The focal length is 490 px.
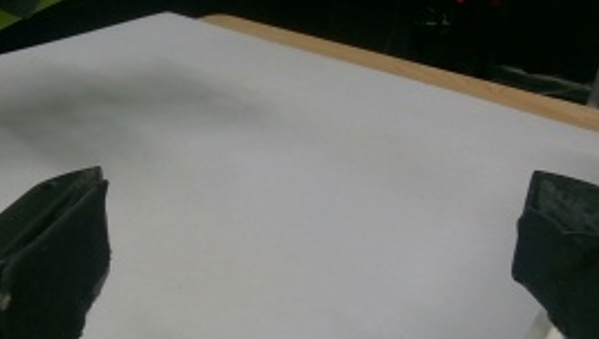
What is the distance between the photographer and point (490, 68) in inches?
65.61

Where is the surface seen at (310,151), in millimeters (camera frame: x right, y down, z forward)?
(7, -13, 360)

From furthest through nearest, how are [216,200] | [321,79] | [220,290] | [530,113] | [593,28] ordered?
[593,28] → [321,79] → [530,113] → [216,200] → [220,290]

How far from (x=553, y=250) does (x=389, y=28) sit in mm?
1621

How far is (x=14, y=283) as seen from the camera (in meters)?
0.060

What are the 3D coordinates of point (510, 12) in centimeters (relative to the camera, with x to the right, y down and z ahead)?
(68.8, -51.7, 165.1)

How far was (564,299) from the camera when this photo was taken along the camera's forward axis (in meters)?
0.084

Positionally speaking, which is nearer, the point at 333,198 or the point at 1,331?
the point at 1,331

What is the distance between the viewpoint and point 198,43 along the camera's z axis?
56.4 cm

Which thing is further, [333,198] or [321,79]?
[321,79]

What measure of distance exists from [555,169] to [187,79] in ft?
1.059

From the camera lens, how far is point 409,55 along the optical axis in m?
1.787

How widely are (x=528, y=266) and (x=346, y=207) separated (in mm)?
211

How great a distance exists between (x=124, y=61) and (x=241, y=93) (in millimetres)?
154

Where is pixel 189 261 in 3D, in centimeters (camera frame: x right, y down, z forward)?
(-5.9, 4.9, 25.7)

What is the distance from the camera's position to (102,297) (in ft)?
0.768

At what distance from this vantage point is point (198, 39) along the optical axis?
0.574m

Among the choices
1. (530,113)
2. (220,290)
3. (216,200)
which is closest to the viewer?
(220,290)

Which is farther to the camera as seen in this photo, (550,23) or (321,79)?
(550,23)

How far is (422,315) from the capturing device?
233 millimetres

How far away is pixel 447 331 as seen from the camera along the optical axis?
0.226 m

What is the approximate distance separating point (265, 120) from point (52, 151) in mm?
166

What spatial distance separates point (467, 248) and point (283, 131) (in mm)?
167
